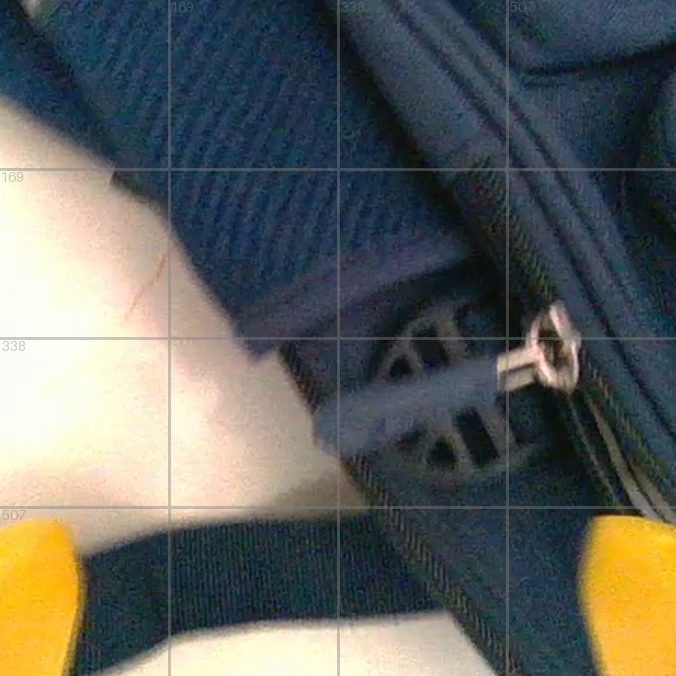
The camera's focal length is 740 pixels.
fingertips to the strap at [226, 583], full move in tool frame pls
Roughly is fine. 2 cm left, then 6 cm down, then 5 cm forward
